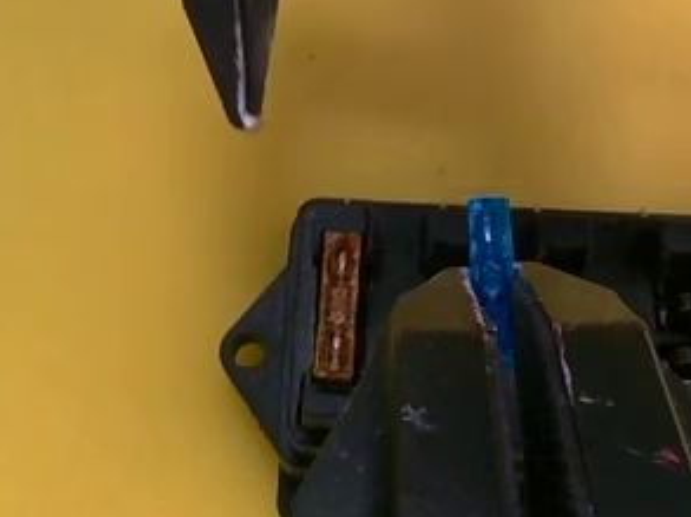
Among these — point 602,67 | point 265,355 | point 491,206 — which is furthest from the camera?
point 602,67

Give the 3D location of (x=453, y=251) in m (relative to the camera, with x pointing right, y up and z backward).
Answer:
(0.016, 0.001, -0.133)

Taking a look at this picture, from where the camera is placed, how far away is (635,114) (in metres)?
0.168

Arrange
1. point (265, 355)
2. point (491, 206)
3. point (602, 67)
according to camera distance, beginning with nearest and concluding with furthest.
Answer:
point (491, 206) < point (265, 355) < point (602, 67)

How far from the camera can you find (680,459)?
0.213 ft

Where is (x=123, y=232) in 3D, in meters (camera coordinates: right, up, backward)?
(-0.037, 0.004, -0.161)

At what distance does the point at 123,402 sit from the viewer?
151 millimetres

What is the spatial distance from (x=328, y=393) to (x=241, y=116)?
0.130ft

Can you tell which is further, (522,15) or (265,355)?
(522,15)

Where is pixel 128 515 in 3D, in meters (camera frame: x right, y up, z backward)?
(-0.032, -0.039, -0.145)

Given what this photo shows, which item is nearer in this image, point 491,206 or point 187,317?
point 491,206

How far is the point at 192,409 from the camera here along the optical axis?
15.0cm

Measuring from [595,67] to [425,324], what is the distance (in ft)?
0.358

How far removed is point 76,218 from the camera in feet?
0.531

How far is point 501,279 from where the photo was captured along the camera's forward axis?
0.336 feet

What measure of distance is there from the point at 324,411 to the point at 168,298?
0.140ft

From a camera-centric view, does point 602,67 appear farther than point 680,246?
Yes

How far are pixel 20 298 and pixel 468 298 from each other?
96mm

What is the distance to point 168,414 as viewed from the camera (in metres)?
0.150

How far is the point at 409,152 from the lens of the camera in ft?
0.543

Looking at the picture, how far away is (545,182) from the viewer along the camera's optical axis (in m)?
0.163

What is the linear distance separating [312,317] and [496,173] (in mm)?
50

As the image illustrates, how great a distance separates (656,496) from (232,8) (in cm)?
8.5
